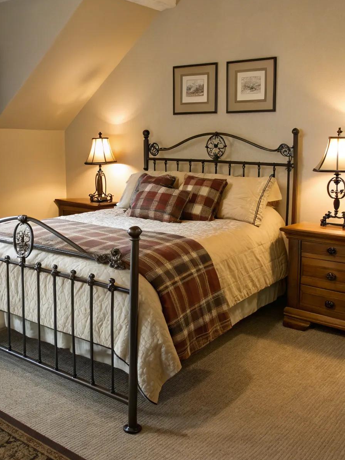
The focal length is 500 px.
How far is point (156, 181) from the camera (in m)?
4.02
